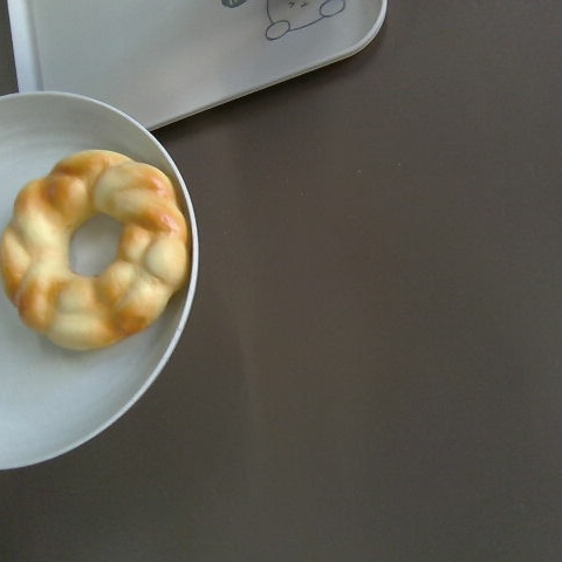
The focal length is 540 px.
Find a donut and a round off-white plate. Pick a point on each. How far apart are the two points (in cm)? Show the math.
Donut: at (87, 172), depth ≈ 26.0 cm
Round off-white plate: at (16, 398), depth ≈ 25.8 cm
Gap in the image plane ≈ 11.3 cm
Depth gap = 26.0 − 25.8 = 0.2 cm
Straight-line distance = √(gap in the image plane² + depth gap²) = √(11.3² + 0.2²) = 11.3 cm
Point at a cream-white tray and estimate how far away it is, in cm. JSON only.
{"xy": [162, 61], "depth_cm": 40.6}
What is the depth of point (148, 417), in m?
0.40
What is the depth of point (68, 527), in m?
0.42
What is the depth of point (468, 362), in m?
0.33
